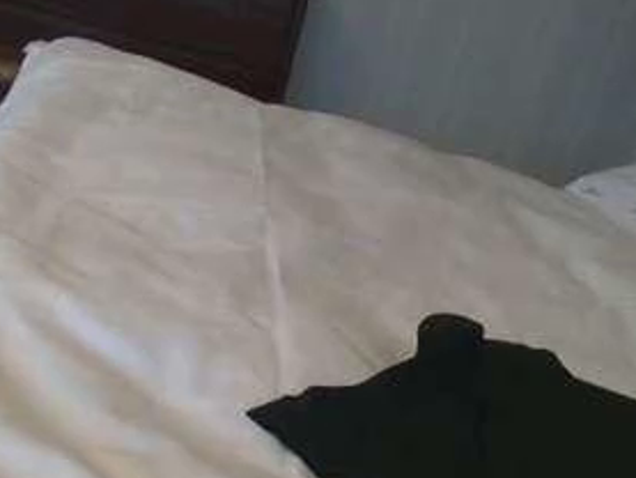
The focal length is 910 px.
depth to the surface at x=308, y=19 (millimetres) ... 3517
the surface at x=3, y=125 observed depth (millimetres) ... 1054
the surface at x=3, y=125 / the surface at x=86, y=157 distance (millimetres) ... 140
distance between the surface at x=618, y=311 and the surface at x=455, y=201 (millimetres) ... 342
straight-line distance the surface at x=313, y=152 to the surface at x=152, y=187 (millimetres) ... 391
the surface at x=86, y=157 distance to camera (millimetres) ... 984
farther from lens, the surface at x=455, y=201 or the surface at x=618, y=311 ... surface at x=455, y=201
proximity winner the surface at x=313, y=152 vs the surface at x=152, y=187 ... surface at x=152, y=187
